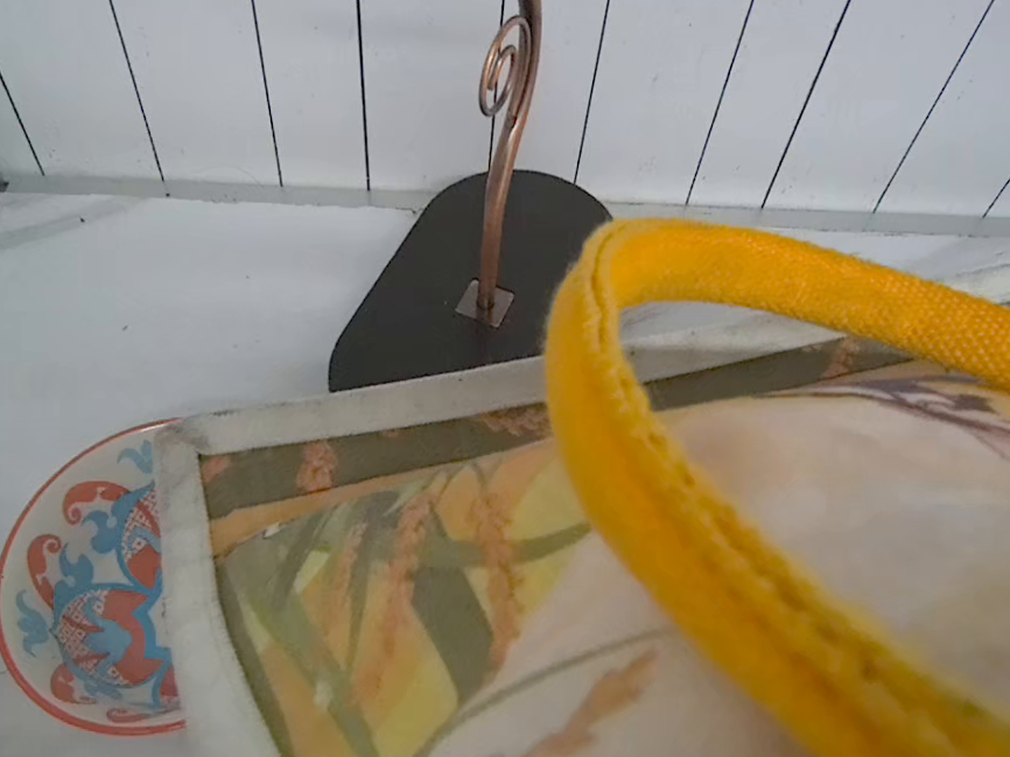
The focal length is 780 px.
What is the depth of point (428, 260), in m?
0.430
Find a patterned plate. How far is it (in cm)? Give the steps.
Location: (76, 575)
Edge pixels: (74, 459), (92, 730)
Size in the image = sqrt((92 - 74)^2 + (730 - 459)^2) = 272 px
Physical size: about 9.9 cm
Depth = focal length * physical size / size in the image = 780 * 9.9 / 272 = 28.4 cm
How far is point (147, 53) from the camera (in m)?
0.434
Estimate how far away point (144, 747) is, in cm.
30.3
